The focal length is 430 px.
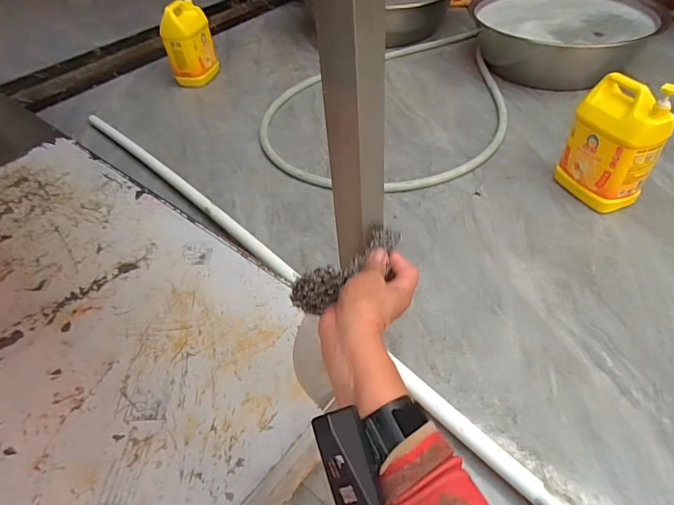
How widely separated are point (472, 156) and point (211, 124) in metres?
0.925

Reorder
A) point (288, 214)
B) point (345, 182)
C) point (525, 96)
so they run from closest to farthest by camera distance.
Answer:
point (345, 182), point (288, 214), point (525, 96)

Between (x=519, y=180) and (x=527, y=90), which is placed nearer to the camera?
(x=519, y=180)

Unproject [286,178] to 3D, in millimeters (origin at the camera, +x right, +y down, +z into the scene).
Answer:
(-152, -225, 1282)

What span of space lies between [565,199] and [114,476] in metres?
1.147

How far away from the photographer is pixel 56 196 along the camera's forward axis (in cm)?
96.8

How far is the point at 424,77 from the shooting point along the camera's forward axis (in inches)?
67.94

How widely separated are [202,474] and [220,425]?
6.0 centimetres

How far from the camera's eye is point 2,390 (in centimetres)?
63.9

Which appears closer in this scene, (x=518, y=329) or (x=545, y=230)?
(x=518, y=329)

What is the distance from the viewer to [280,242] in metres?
1.087

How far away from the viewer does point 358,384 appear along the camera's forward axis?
1.174 feet

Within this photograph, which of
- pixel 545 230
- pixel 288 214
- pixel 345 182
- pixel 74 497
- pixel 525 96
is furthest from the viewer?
pixel 525 96

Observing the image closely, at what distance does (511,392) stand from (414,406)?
52.1 centimetres

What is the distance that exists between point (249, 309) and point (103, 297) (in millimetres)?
261

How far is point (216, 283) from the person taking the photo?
2.463ft

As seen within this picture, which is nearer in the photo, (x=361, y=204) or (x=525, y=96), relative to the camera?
(x=361, y=204)

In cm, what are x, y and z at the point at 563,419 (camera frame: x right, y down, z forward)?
(39.3, 28.9, 74.0)

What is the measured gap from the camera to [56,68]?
75.99 inches

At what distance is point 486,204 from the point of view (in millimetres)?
1131

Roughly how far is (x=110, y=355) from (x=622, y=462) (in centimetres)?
82.6

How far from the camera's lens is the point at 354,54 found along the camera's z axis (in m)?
0.304

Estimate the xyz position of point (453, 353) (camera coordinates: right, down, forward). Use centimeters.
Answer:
(22.8, 19.6, 83.3)
